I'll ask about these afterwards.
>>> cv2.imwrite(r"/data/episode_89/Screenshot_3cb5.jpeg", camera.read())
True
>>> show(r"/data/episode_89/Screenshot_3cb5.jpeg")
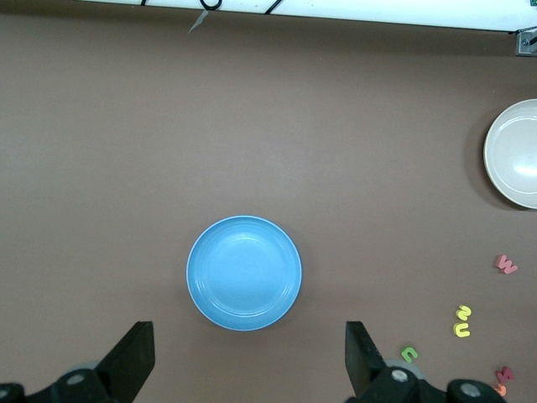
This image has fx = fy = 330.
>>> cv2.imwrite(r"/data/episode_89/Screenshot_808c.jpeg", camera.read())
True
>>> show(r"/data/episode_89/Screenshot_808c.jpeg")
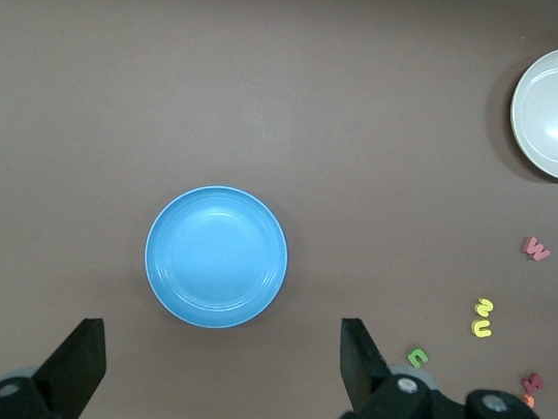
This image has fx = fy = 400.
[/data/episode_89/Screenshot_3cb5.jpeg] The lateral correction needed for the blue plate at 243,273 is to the left.
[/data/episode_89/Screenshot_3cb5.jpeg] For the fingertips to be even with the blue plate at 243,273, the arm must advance 40.4 centimeters.
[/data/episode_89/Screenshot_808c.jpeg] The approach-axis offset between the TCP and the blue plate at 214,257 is 40.4 centimeters.
